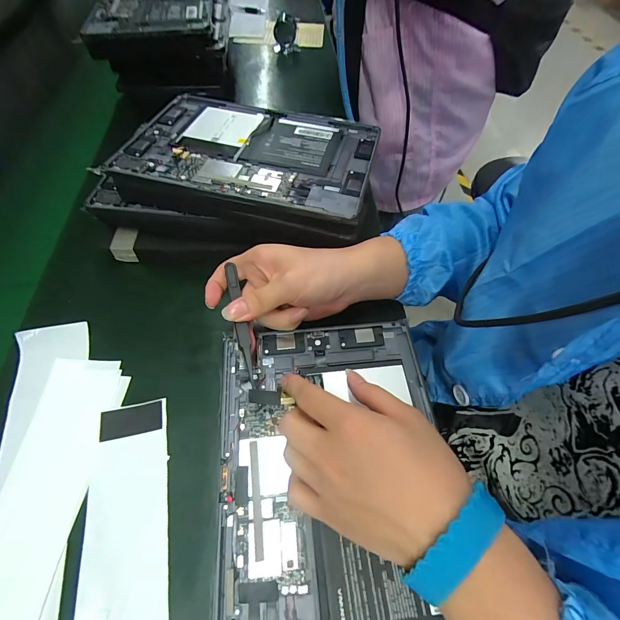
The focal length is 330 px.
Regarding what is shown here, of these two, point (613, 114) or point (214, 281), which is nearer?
point (613, 114)

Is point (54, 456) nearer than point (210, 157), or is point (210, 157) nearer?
point (54, 456)

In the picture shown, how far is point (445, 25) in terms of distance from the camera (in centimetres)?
41.2

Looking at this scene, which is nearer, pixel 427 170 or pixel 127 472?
pixel 127 472

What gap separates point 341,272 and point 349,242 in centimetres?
4.7

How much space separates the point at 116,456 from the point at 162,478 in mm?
42

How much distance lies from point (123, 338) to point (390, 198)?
19.64 inches

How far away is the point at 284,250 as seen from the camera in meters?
0.280

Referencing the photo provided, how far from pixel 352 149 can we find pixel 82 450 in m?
0.386

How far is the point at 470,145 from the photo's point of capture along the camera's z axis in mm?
562

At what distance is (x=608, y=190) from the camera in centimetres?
17.5

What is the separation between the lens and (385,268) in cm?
29.8

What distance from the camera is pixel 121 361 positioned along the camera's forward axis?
308mm

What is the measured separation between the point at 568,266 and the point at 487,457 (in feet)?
0.536

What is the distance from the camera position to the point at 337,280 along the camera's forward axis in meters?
0.270

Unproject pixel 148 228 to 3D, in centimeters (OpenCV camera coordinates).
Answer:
(-17.3, -8.7, 35.0)

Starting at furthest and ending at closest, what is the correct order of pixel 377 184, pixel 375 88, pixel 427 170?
pixel 377 184 > pixel 427 170 > pixel 375 88

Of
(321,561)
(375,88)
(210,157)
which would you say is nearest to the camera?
(321,561)

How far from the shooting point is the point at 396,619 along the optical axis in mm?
197

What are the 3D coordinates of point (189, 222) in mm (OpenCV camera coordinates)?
(-124, -90, 336)

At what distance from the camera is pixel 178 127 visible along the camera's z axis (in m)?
0.379

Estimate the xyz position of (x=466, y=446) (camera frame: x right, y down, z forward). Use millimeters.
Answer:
(138, 120, 287)

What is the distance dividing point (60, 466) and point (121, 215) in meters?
0.236
